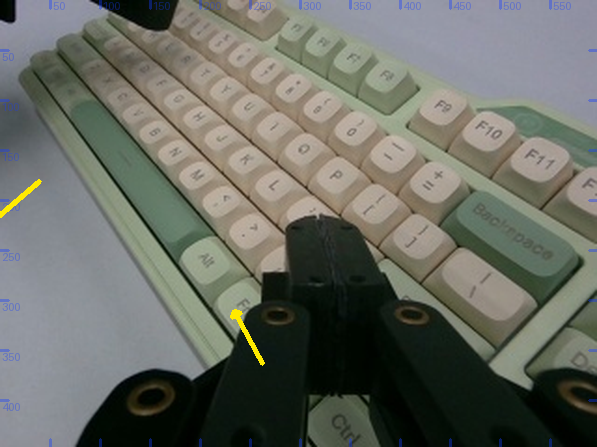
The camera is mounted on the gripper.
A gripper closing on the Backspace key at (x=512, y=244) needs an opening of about 0.7 in.
